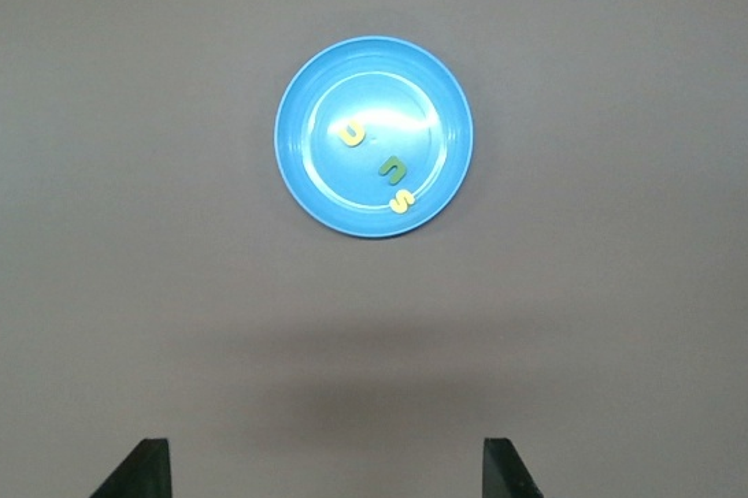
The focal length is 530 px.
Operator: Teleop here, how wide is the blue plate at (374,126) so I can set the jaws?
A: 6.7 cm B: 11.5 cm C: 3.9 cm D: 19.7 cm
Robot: D
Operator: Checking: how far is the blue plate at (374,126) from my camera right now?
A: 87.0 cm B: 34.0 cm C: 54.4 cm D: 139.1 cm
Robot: C
